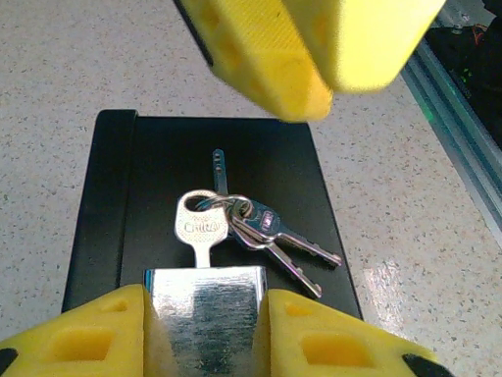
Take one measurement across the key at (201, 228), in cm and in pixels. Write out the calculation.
Real size: about 1.4 cm
Edge pixels: (175, 228), (227, 228)
Size in pixels = 227 - 175 = 52 px
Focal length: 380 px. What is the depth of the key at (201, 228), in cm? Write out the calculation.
Depth = focal length * real size / size in pixels = 380 * 1.4 / 52 = 10.2 cm
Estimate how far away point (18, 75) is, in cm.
45.2
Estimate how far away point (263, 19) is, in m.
0.09
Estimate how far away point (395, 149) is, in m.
0.37
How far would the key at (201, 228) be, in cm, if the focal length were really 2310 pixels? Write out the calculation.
Depth = focal length * real size / size in pixels = 2310 * 1.4 / 52 = 62.2 cm
